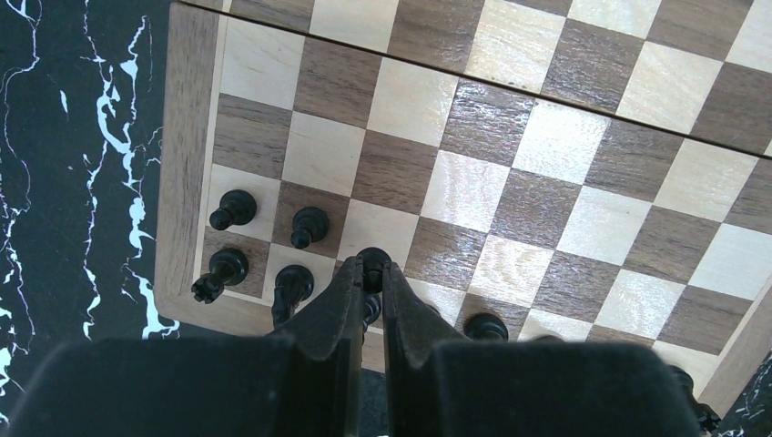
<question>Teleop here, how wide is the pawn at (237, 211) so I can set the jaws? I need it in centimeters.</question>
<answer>1.5 cm</answer>
